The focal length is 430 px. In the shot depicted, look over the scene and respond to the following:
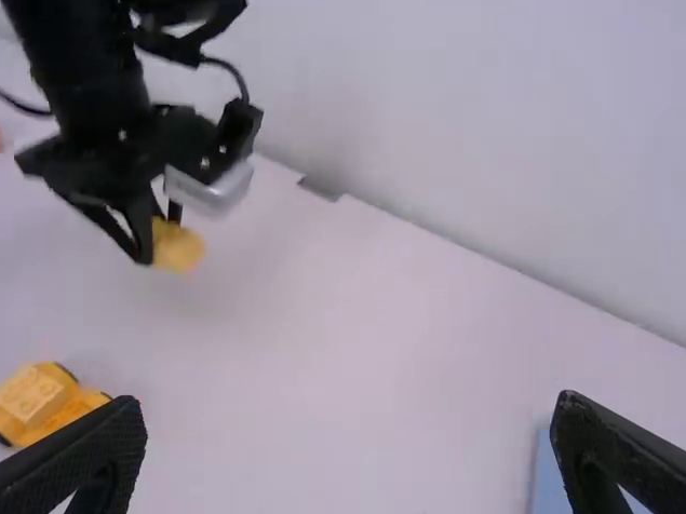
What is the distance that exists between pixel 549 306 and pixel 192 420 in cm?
44.3

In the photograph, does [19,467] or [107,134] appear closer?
[19,467]

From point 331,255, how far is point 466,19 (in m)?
0.303

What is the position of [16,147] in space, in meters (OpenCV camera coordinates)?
(-0.423, -0.142, 0.546)

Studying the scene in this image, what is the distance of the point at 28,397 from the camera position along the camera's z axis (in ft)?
1.000

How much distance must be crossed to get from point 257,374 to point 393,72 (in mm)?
387

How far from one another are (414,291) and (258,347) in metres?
0.200

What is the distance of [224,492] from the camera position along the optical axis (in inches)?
12.65

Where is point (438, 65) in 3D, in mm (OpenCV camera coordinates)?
(111, -224, 496)

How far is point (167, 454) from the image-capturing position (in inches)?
13.11

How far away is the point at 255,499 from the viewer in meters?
0.322

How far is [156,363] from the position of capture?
384mm

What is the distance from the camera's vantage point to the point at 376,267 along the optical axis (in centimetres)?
52.9

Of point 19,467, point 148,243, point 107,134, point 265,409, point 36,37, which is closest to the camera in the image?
point 19,467

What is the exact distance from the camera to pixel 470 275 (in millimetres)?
553

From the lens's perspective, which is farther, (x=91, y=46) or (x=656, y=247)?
(x=656, y=247)

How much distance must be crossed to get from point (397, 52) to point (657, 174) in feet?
1.071

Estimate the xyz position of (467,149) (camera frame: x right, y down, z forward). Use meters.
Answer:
(0.158, -0.137, 0.541)

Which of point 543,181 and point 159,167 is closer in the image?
point 159,167

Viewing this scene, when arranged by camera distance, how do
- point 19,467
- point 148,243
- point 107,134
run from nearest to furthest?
point 19,467, point 107,134, point 148,243

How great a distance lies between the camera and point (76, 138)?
0.252 metres

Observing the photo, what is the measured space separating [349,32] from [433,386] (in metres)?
0.421

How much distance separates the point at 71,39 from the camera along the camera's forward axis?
0.723ft
